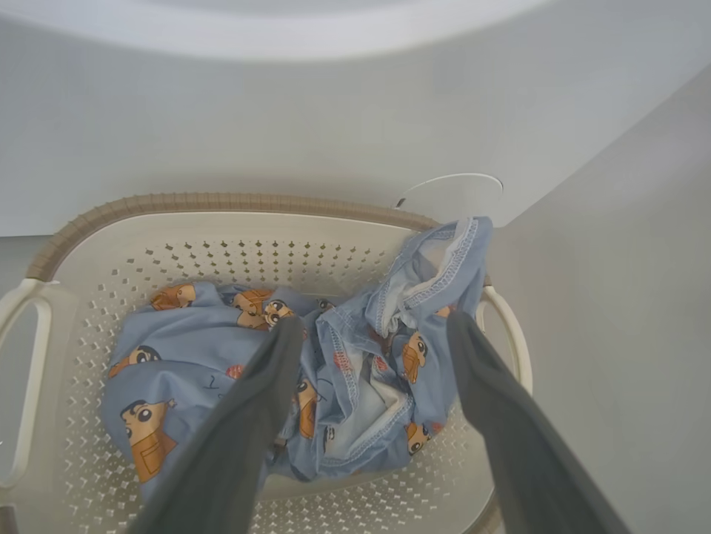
The camera sees the surface at (212, 218) at a depth of 25.4 centimetres.
From the viewpoint of this photo, the surface at (394, 101) is 20.9 centimetres away.
Comparing how far the surface at (59, 178) and the surface at (652, 24) are from the camera, the farther is the surface at (59, 178).
Of the surface at (237, 304) and the surface at (137, 169), the more distant from the viewpoint is the surface at (237, 304).
Seen from the camera, the surface at (17, 67) lies at a depth of 16.2 centimetres.
